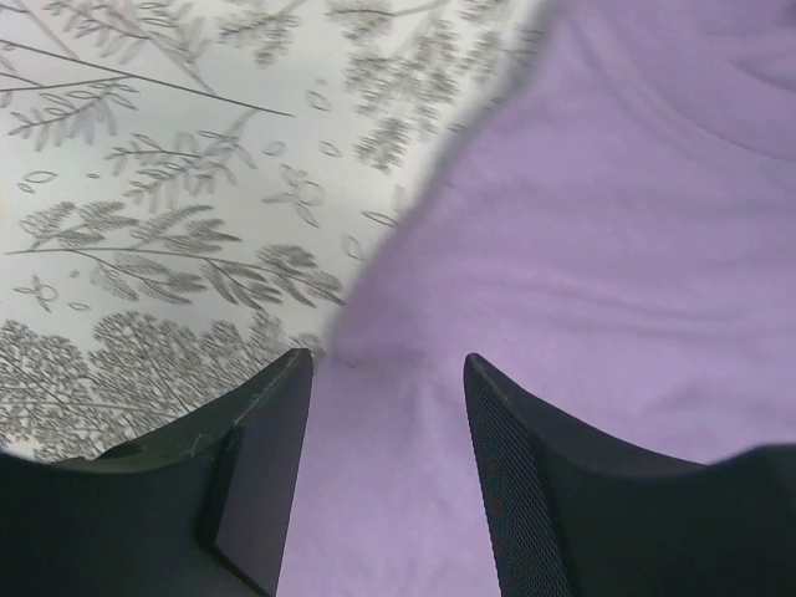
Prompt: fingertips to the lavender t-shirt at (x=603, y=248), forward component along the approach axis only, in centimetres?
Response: 5.1 cm

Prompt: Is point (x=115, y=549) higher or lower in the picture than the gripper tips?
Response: lower

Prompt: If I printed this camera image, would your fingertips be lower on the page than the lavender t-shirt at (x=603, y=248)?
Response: yes

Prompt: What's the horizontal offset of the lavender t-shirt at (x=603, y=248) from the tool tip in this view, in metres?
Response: right: 0.082 m

